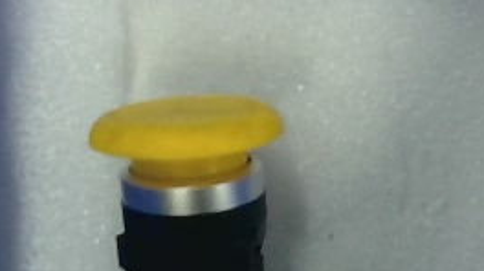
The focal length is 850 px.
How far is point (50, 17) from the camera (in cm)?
19.4
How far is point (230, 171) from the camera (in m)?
0.165
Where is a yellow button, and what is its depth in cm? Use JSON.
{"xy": [180, 141], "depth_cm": 15.7}
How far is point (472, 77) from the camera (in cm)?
19.5
